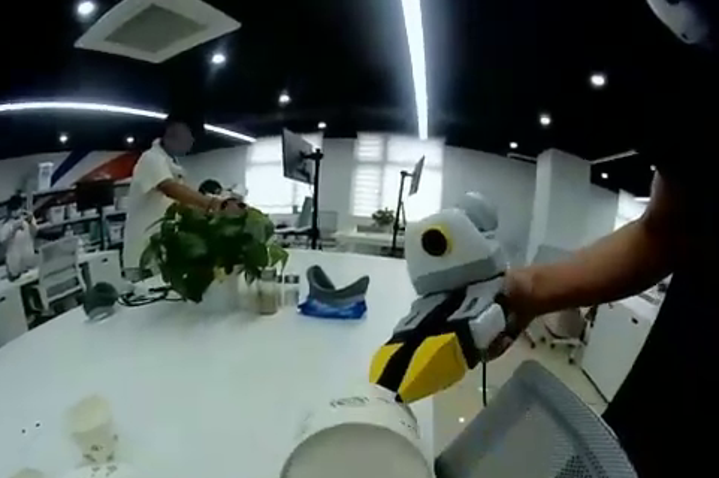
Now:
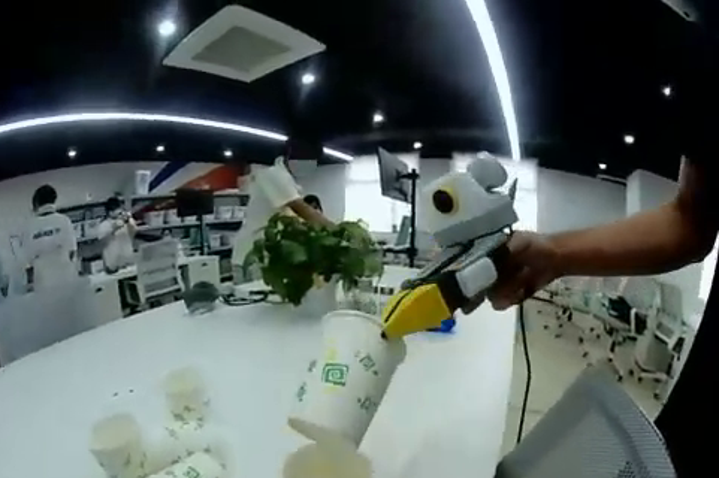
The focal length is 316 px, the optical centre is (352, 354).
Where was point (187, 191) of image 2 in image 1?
[87, 183]
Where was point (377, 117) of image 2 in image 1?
[283, 97]
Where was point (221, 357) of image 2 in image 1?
[124, 371]
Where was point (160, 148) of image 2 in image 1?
[63, 138]
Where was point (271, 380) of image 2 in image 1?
[178, 394]
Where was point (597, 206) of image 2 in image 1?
[504, 183]
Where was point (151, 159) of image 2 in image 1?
[54, 150]
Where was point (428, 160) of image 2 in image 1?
[332, 140]
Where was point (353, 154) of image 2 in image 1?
[256, 136]
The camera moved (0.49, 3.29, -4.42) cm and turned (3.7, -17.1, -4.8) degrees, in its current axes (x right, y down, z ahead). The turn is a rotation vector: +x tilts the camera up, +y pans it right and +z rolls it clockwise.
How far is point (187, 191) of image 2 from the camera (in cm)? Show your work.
Same point in image 1: (87, 183)
Lens distortion: too large to triangulate
Depth ≈ 337.3 cm
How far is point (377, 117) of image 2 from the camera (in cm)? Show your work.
Same point in image 1: (283, 97)
Lens distortion: too large to triangulate
Depth ≈ 378.9 cm
